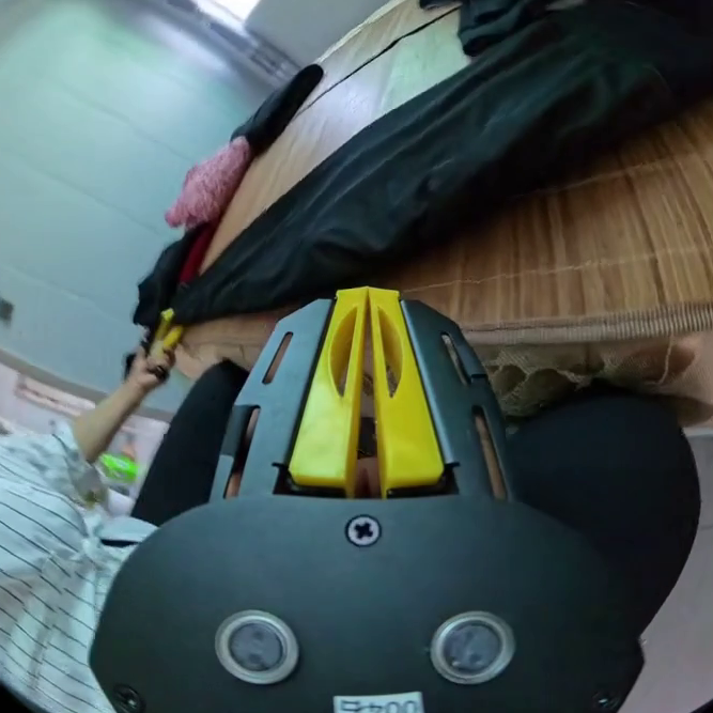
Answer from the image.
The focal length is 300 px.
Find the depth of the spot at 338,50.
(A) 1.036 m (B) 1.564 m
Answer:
A
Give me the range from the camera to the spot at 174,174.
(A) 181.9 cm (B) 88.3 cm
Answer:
A
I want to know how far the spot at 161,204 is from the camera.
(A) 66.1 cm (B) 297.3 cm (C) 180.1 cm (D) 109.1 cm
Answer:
C
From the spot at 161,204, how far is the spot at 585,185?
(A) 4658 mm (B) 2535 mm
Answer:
B
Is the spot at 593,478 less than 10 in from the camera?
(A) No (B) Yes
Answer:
B
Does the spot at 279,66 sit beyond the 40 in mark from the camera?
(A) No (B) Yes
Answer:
B
